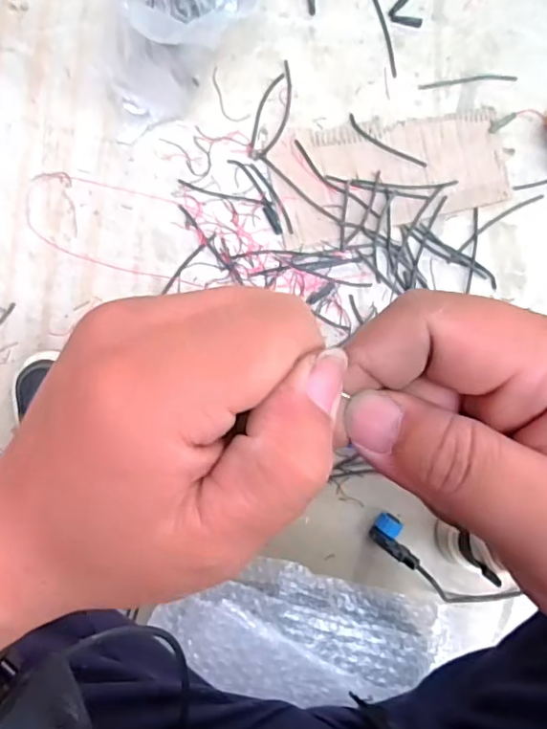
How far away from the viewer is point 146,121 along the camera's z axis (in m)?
0.68

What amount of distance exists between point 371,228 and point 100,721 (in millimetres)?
585

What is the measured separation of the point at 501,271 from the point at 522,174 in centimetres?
12.7

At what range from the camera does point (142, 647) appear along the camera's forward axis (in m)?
0.38

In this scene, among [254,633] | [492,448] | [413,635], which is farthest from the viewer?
[413,635]

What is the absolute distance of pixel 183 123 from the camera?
701mm

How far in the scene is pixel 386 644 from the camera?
1.675ft

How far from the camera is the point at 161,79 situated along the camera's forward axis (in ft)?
2.10

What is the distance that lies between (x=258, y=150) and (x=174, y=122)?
0.11m

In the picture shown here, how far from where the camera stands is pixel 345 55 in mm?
713

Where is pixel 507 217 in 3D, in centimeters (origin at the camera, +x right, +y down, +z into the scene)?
(30.2, -19.0, 72.3)

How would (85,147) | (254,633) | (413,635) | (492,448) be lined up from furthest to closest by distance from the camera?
(85,147) > (413,635) > (254,633) > (492,448)

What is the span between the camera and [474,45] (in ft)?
2.36

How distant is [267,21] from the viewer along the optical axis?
70.6 cm

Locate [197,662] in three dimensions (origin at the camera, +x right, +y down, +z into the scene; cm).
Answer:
(-6.4, 25.0, 47.0)

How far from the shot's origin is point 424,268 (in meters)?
0.72

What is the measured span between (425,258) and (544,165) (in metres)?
0.20

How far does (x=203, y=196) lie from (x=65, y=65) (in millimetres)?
237

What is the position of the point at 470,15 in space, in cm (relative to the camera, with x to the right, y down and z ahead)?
(25.3, -44.9, 72.1)

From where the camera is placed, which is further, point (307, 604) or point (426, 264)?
point (426, 264)

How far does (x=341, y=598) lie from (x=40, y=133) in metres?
0.65

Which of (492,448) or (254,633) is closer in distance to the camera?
(492,448)

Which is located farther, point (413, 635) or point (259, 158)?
point (259, 158)
